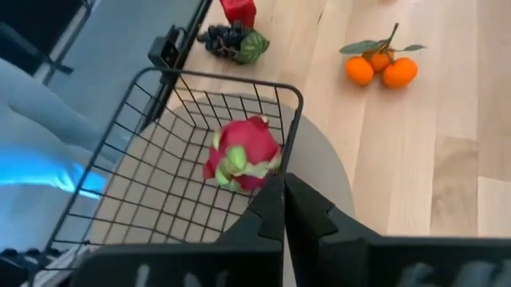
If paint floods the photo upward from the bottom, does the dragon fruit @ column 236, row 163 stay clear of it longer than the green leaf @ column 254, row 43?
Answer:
No.
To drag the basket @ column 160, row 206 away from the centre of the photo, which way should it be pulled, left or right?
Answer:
Left.
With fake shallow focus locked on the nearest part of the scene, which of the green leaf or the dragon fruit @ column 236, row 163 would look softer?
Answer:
The green leaf.
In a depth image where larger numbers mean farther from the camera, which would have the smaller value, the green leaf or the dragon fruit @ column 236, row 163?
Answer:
The dragon fruit.
